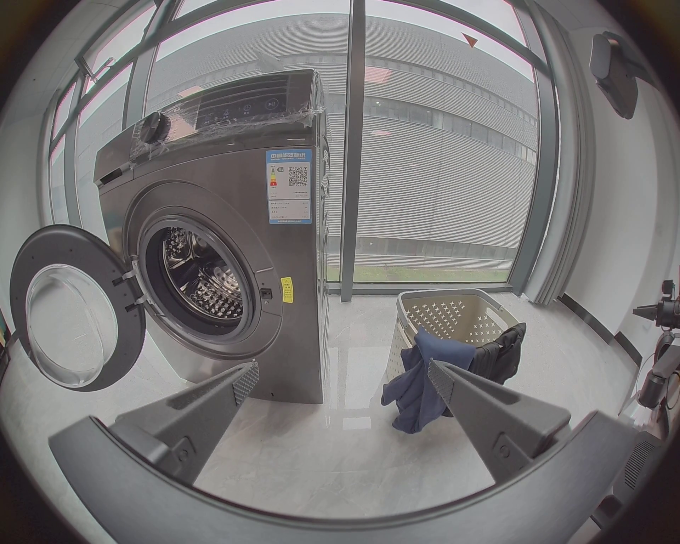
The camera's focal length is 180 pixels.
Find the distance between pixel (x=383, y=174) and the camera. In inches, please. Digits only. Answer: 37.0
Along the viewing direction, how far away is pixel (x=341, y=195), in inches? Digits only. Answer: 36.2
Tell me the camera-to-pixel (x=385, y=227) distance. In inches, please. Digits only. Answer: 42.7
